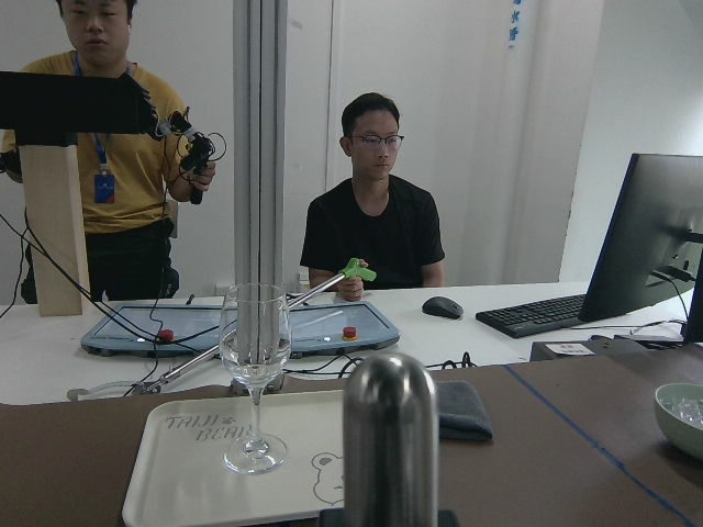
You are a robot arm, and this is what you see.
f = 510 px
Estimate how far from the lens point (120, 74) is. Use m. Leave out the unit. 1.59
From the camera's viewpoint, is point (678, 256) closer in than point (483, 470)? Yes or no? No
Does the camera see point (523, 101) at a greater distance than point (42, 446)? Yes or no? Yes
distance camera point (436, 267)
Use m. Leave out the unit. 1.76
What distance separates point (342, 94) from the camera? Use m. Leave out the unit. 2.57
